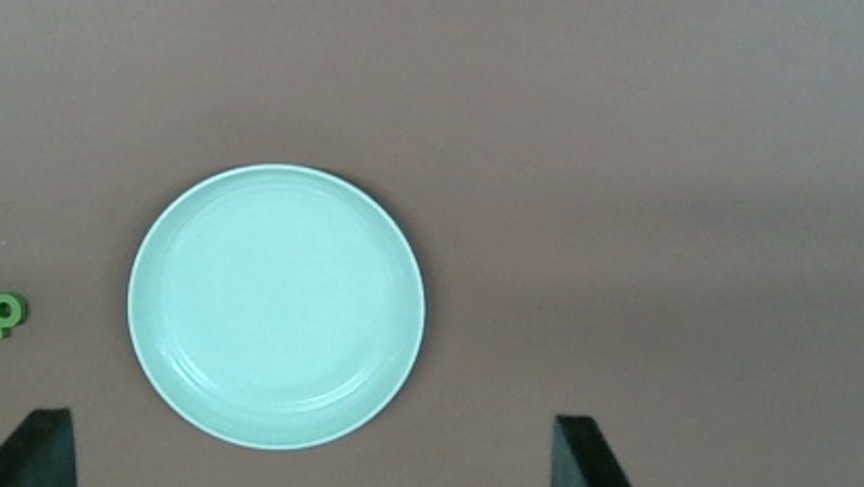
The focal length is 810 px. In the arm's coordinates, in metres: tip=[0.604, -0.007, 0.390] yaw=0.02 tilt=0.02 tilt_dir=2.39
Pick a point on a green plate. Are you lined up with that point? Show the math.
Green plate: pixel (275, 305)
Going straight down, the gripper lands at: (359, 164)
Error right in the picture ≈ -0.059 m
Error up in the picture ≈ -0.097 m
Picture right, in the arm's axes = (cos(yaw), sin(yaw)) = (cos(0.02), sin(0.02)) = (1.000, 0.020)
Picture up, in the arm's axes = (-sin(yaw), cos(yaw)) = (-0.020, 1.000)
Move = error right × picture right + error up × picture up = -0.059 × (1.000, 0.020) + (-0.097) × (-0.020, 1.000) = (-0.057, -0.098) m
New position = tip + move = (0.604, -0.007) + (-0.057, -0.098) = (0.547, -0.105) m
Distance to move = √((-0.057)² + (-0.098)²) = 0.113 m
Lined up (within 0.02 m)? 0.113 ≥ 0.02, so no
